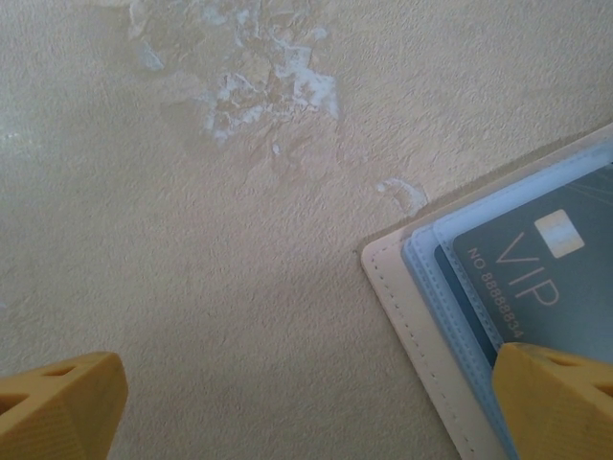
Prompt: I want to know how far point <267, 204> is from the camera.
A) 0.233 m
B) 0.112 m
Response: B

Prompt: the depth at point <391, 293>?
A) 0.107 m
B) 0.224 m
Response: A

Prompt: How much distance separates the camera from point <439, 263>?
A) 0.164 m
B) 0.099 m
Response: B

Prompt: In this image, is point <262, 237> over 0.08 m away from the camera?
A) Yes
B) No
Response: A

